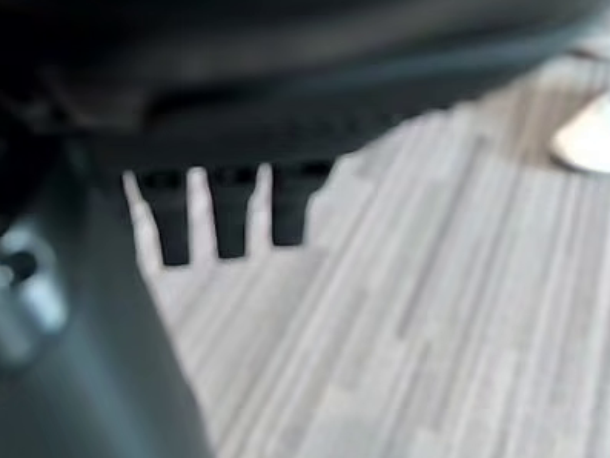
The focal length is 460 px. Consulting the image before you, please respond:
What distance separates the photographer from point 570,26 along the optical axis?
0.06m

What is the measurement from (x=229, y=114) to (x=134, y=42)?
0.051 ft

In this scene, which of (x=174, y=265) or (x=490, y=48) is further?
(x=174, y=265)

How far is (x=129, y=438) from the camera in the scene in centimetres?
6.5

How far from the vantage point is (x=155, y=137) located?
65 millimetres

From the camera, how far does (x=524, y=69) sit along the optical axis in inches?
2.57

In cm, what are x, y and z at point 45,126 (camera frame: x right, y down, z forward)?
(-3.2, -1.3, 5.3)

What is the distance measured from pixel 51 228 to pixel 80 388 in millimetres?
21

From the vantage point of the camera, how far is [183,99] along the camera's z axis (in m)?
0.05

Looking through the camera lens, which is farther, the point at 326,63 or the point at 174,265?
the point at 174,265

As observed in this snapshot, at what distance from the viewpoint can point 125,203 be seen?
75 millimetres

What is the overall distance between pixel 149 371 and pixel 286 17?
2.11 inches

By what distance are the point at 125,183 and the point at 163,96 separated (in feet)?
0.10

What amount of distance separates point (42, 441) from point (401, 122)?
6.5 centimetres

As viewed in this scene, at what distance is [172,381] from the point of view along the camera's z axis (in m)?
0.08

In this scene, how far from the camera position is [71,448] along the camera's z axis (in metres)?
0.06

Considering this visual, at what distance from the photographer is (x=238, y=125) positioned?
0.208 feet

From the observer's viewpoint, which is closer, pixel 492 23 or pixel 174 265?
pixel 492 23

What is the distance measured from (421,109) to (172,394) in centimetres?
5.9

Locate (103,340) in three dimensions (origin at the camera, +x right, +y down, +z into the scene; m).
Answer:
(-0.027, 0.015, 0.060)

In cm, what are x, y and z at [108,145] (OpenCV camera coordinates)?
(-2.9, -1.2, 6.5)
